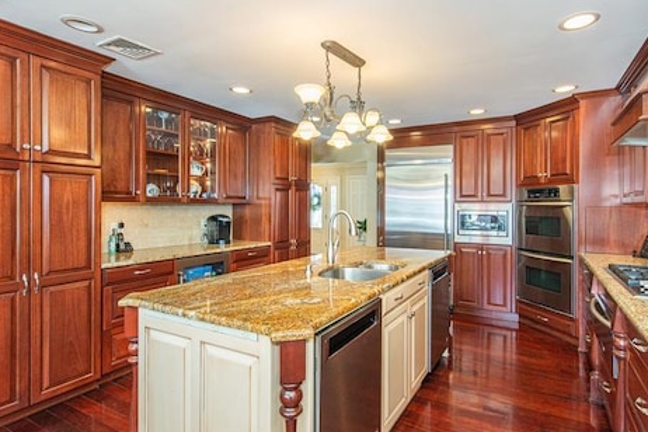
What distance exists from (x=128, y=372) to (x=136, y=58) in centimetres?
234

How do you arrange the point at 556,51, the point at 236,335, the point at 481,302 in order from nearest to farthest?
the point at 236,335 < the point at 556,51 < the point at 481,302

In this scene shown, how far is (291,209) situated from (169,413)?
323cm

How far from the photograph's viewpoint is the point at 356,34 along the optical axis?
2263 mm

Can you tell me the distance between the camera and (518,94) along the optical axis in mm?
3419

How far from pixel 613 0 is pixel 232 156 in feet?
11.6

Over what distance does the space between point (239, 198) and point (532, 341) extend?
339cm

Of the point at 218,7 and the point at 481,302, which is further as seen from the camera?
the point at 481,302

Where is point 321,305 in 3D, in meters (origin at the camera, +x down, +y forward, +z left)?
(0.37, 1.60, 0.00)

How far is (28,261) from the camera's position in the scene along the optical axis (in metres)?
2.47

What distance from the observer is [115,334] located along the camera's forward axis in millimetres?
2959

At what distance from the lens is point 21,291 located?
2.43 m

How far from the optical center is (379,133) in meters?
2.75

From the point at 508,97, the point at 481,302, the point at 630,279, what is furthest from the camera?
the point at 481,302

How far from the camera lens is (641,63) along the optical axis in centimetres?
247

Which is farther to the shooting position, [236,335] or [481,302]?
[481,302]

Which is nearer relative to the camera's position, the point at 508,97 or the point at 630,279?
the point at 630,279

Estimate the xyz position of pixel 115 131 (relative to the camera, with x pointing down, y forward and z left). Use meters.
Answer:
(-0.68, 3.26, 1.65)

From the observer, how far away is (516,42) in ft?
7.63

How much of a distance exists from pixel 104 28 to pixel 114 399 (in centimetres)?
236

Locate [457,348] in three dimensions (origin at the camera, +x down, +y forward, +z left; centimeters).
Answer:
(123, 350, -125)

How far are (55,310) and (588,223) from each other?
4.25 m

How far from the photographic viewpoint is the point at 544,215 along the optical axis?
3.79 metres
